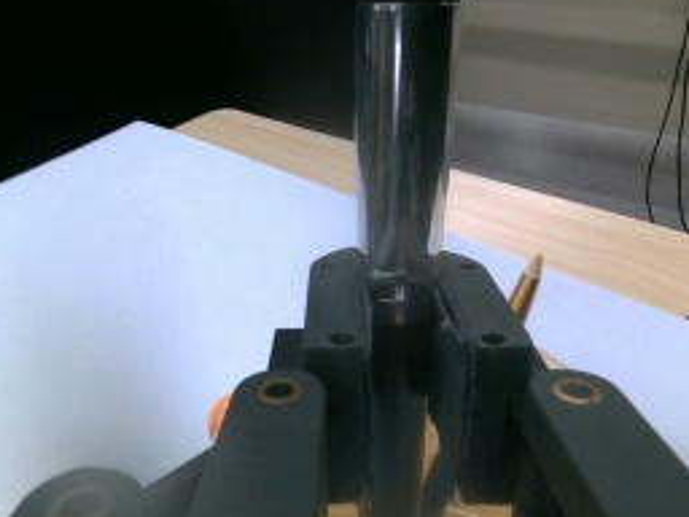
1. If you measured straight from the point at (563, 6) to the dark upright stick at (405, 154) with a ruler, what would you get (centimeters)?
approx 141 cm
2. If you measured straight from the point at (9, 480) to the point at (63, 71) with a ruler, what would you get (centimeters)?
approx 74 cm
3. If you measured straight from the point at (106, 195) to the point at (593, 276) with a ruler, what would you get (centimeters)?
approx 37 cm
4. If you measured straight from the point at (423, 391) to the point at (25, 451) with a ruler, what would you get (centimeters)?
approx 25 cm
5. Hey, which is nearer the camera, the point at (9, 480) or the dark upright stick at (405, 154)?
The dark upright stick at (405, 154), I think.
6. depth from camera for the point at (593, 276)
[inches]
Maybe 13 in.
